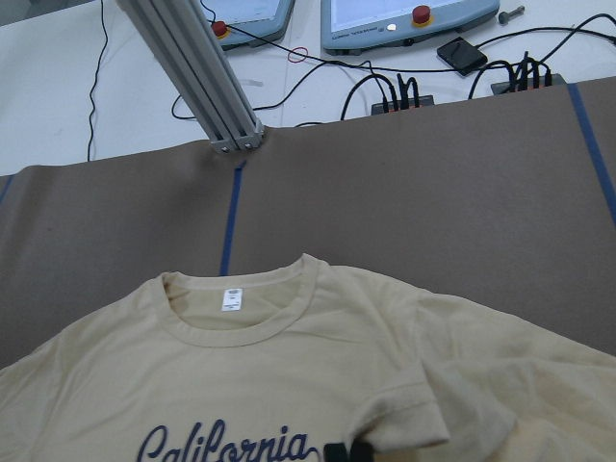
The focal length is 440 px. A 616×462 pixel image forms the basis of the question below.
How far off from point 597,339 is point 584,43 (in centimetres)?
50.6

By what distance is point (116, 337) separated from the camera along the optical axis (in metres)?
0.494

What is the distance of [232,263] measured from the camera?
0.505 metres

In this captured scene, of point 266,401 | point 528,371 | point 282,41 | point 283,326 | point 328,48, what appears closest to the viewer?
point 528,371

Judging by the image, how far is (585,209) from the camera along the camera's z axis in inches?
16.74

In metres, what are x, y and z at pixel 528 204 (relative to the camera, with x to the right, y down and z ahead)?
(0.219, -0.025, 0.443)

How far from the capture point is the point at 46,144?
2.965ft

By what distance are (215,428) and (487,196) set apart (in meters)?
0.352

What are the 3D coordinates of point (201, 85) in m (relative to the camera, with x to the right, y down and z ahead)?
(-0.121, -0.162, 0.499)

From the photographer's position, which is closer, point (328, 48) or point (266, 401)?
point (266, 401)

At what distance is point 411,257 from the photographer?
44.9cm

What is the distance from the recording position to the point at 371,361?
0.407 metres

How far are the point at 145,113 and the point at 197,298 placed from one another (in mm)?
525

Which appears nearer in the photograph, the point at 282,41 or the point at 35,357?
the point at 35,357

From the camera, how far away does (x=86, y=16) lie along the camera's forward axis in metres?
1.152

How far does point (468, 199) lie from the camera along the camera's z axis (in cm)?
46.4

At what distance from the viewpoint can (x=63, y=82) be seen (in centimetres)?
101.3

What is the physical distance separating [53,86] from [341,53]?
680mm

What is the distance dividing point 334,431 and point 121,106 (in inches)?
30.81

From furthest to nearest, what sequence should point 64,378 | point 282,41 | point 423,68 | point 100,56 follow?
point 100,56, point 282,41, point 423,68, point 64,378

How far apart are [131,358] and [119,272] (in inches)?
4.54

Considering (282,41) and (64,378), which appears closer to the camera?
(64,378)

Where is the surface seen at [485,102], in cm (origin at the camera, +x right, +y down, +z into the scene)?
(20.7, -14.9, 52.3)
